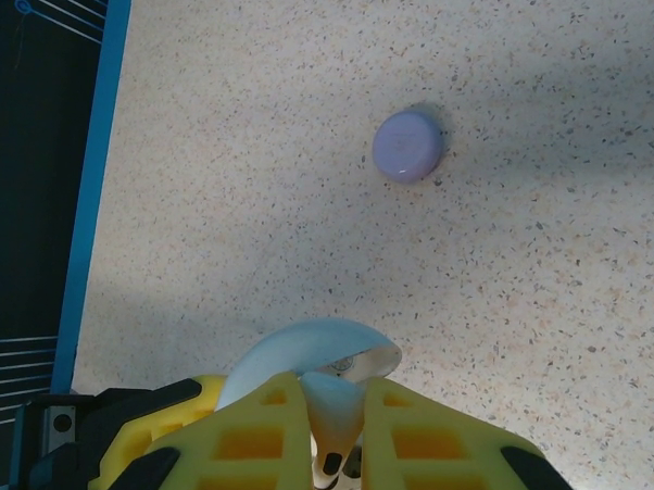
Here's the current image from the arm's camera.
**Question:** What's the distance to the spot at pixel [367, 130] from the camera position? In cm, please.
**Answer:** 32.8 centimetres

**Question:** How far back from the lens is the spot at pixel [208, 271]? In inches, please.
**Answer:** 16.5 inches

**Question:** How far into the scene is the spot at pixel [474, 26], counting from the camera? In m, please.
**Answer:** 0.288 metres

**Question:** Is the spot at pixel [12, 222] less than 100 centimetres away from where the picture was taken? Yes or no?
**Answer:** Yes

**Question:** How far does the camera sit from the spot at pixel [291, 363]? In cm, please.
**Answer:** 9.8 centimetres

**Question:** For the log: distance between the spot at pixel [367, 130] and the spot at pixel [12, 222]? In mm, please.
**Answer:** 497 millimetres

